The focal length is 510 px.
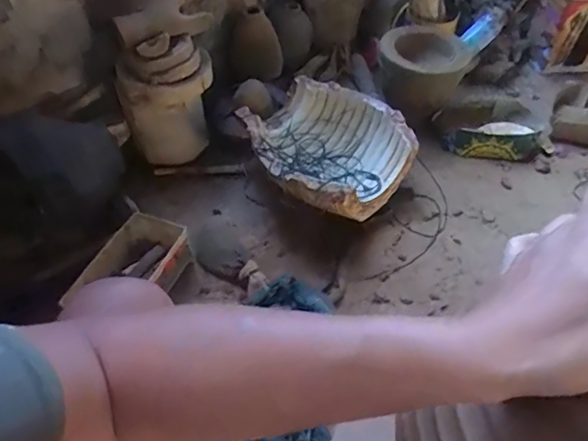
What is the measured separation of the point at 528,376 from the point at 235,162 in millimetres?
1027

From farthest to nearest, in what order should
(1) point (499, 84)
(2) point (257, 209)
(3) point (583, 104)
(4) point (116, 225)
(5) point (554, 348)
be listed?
1. (1) point (499, 84)
2. (3) point (583, 104)
3. (2) point (257, 209)
4. (4) point (116, 225)
5. (5) point (554, 348)

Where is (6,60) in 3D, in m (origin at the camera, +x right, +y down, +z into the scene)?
(-0.570, -0.317, 1.015)

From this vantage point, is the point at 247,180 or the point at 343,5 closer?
the point at 247,180

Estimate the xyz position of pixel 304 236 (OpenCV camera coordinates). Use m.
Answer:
(0.023, 0.033, 1.092)

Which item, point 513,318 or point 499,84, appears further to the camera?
point 499,84

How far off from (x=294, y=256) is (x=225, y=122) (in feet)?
1.316

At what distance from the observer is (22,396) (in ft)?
0.827

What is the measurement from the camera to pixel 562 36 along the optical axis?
4.511ft

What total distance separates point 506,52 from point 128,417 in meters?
1.474

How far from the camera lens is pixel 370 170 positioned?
3.742 ft

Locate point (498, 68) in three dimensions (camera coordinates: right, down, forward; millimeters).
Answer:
(579, -431, 1445)

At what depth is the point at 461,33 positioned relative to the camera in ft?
4.537

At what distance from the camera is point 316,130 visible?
120.9cm

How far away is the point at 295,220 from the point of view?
1.089 metres

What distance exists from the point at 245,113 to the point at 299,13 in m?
0.412

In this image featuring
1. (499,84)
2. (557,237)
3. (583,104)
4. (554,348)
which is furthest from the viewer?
(499,84)

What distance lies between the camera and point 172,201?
1174 millimetres

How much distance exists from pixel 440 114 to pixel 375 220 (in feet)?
1.282

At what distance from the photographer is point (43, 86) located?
1.086 m

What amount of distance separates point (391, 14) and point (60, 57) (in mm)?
860

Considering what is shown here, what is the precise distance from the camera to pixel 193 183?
1.203 m

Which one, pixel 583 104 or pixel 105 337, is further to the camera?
pixel 583 104
